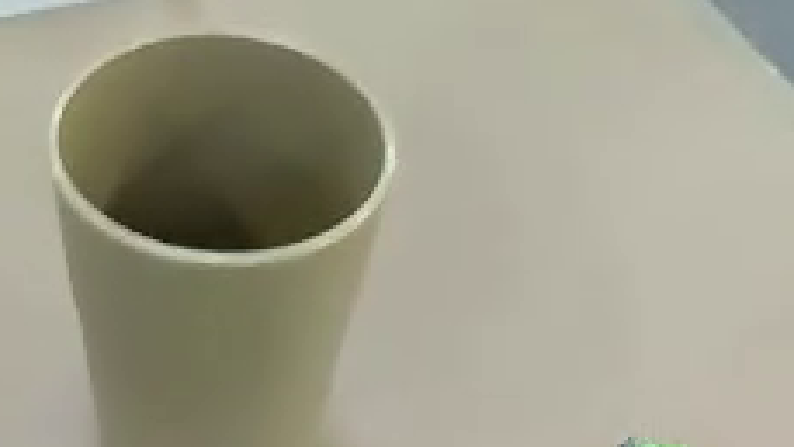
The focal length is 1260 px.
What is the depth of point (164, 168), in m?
0.36
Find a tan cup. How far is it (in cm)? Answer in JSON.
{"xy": [220, 161], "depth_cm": 36.6}
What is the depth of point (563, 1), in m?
0.64
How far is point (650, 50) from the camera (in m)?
0.61
